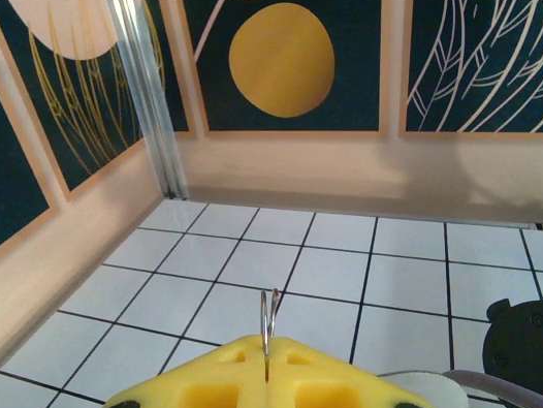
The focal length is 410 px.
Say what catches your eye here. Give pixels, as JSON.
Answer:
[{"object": "keyring", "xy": [263, 321]}]

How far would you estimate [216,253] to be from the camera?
62.3 cm

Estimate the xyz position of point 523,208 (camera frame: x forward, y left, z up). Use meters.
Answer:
(0.670, -0.409, -0.007)

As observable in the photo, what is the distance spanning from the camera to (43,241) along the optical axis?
1.848 ft

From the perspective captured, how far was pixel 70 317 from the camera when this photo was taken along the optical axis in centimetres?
53.5

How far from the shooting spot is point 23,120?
0.524m

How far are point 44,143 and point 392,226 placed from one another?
0.522 metres

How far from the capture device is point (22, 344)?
50.3 cm

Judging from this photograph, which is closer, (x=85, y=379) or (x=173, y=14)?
(x=85, y=379)

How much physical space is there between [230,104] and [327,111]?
0.174 metres

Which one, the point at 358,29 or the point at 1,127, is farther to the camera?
the point at 358,29

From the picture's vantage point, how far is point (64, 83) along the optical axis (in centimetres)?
58.5

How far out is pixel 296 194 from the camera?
78.7 cm

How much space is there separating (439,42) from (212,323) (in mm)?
494

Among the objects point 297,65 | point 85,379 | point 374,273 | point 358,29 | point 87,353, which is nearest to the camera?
point 85,379

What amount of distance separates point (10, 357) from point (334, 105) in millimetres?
583

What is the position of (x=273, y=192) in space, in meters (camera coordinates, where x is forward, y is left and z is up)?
(0.800, -0.003, 0.022)

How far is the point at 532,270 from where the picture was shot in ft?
1.719
